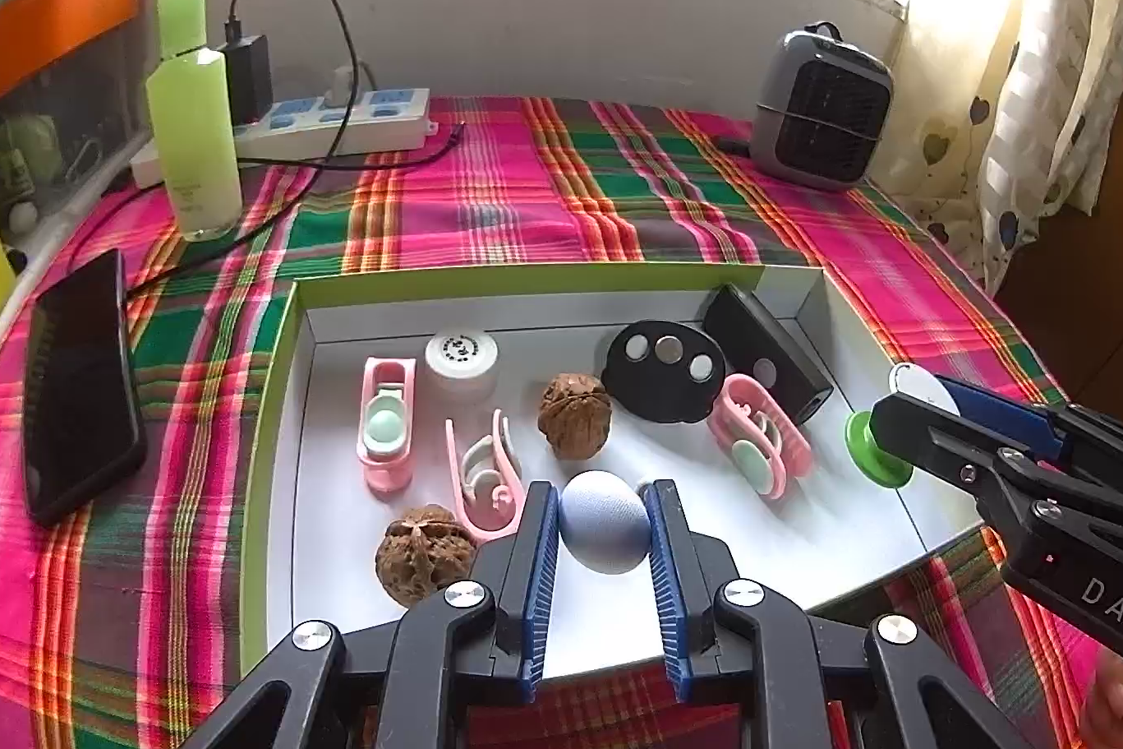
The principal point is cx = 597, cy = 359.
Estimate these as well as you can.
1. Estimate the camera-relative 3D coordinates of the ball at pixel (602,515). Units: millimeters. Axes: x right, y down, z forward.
(0, 33, 109)
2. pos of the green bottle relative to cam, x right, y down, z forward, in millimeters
(-220, -108, 198)
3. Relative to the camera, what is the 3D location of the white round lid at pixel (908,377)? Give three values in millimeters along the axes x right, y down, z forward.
(103, 3, 147)
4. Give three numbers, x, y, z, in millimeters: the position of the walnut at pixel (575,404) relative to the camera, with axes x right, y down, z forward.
(-8, 11, 159)
